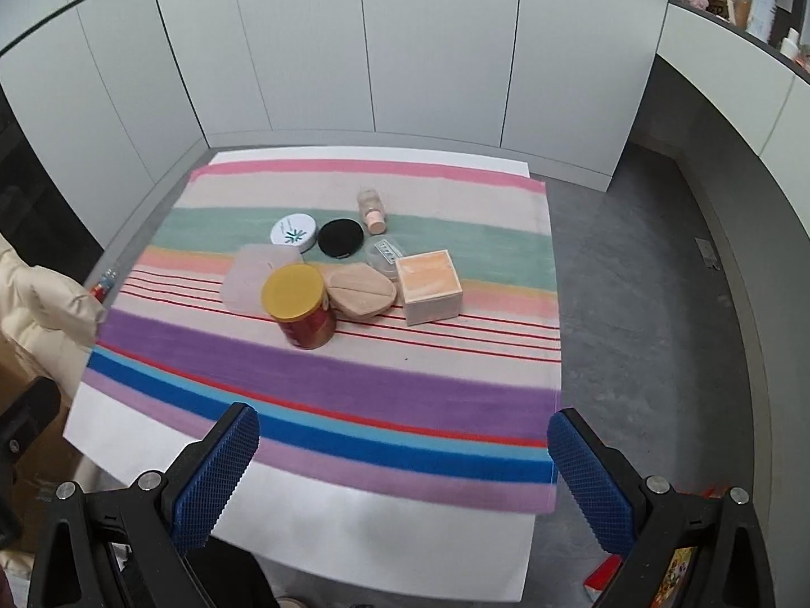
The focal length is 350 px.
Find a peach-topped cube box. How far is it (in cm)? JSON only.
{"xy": [432, 287], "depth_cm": 30.2}
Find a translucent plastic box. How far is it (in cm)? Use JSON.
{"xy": [251, 281], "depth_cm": 34.7}
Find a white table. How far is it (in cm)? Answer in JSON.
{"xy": [377, 540], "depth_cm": 23.2}
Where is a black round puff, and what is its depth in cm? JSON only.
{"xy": [339, 238], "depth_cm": 38.7}
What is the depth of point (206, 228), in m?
0.424
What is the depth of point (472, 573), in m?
0.212
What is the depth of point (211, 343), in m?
0.330
